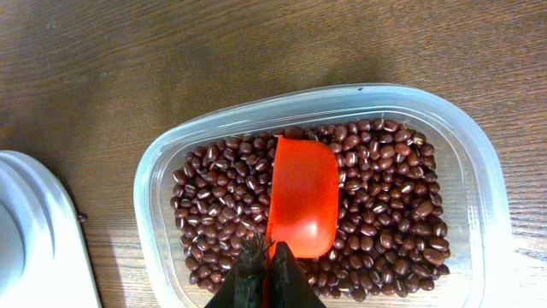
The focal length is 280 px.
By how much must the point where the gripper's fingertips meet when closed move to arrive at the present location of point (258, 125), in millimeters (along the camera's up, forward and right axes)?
(47, 27, -5)

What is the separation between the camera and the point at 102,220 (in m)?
0.26

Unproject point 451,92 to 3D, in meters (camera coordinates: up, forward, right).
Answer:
(0.035, 0.158, 0.104)

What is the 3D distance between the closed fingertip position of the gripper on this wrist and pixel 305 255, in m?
0.02

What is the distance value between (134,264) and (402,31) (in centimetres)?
28.0

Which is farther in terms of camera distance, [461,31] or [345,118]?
[461,31]

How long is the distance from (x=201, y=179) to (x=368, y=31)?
133 mm

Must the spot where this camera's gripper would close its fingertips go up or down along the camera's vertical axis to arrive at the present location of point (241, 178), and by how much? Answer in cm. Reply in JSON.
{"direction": "up", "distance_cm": 2.2}

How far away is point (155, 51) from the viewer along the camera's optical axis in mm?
217

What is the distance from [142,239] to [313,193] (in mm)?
95

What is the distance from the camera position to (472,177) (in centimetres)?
9.8

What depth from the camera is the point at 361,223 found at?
142mm

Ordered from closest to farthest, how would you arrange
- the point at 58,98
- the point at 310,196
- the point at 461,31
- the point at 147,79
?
the point at 310,196, the point at 461,31, the point at 147,79, the point at 58,98

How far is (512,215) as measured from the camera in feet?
0.51

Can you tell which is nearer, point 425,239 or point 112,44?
point 425,239

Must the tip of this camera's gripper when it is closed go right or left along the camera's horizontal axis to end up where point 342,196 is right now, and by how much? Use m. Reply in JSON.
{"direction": "right", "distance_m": 0.037}

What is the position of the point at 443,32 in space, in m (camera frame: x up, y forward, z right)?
(0.068, 0.156, 0.098)

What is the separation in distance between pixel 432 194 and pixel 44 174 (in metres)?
0.30

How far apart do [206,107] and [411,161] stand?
144 millimetres

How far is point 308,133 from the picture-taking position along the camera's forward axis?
0.13 meters

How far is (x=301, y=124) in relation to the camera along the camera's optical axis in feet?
0.41

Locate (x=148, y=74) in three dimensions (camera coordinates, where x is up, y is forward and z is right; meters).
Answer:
(0.064, 0.222, -0.099)

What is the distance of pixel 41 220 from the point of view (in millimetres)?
231

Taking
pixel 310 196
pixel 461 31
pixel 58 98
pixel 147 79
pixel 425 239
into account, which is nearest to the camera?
pixel 310 196

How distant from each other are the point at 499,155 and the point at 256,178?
13.7 cm

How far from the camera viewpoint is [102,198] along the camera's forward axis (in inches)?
9.93

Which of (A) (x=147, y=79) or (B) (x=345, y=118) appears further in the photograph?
(A) (x=147, y=79)
